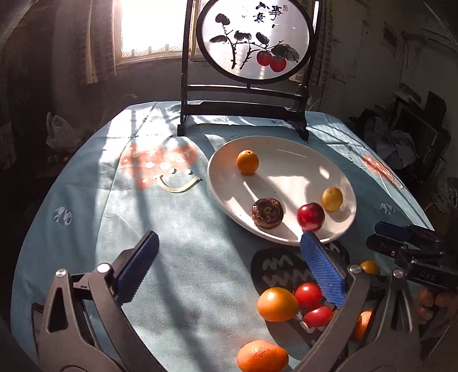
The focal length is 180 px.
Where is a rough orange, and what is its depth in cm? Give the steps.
Position in the image: (247, 159)
Opposite edges: (242, 151), (253, 173)
Size in pixels = sqrt((253 - 242)^2 + (173 - 151)^2) = 25 px
Actual size: about 4.4 cm
Distance from the camera = focal length * actual size / size in pixels = 180 * 4.4 / 25 = 31.7 cm
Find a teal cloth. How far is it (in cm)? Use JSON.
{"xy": [193, 312], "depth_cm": 14.3}
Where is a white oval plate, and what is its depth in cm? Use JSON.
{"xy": [293, 173], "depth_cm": 32.5}
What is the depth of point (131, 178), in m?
0.269
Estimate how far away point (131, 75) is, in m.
0.823
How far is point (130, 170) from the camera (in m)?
0.281
